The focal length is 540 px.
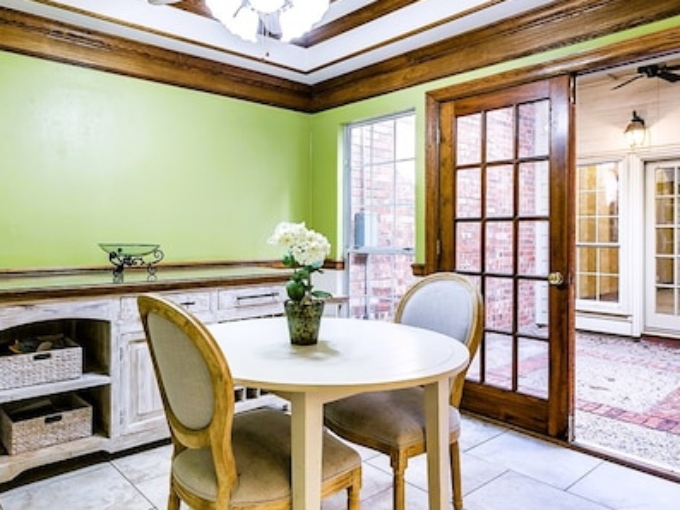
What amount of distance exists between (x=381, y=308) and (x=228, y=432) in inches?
115

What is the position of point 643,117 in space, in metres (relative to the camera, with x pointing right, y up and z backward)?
(3.17, 1.47, -6.03)

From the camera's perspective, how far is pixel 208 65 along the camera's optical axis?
3.80 meters

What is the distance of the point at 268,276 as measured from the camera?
3443mm

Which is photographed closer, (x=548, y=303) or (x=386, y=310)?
(x=548, y=303)

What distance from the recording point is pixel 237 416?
207cm

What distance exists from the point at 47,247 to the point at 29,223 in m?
0.17

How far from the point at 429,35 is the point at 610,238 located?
406cm

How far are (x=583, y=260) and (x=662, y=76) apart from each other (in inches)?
96.6

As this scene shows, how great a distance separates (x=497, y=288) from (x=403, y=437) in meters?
1.68

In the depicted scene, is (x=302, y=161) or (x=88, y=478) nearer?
(x=88, y=478)

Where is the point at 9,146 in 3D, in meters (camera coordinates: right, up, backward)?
(-1.90, 0.62, -2.90)

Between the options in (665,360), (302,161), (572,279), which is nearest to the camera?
(572,279)

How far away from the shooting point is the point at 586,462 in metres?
3.02

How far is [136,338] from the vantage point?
285 cm

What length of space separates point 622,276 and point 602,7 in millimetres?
4136

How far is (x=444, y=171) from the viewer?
372 cm

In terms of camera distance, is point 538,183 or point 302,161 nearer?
point 538,183

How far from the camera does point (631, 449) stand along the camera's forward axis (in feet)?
10.6

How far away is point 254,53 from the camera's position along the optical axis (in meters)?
3.79

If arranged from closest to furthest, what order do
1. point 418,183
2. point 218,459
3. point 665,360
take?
point 218,459 < point 418,183 < point 665,360

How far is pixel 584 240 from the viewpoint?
21.9ft

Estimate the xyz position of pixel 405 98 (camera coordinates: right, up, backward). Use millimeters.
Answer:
(458, 1137, -3924)
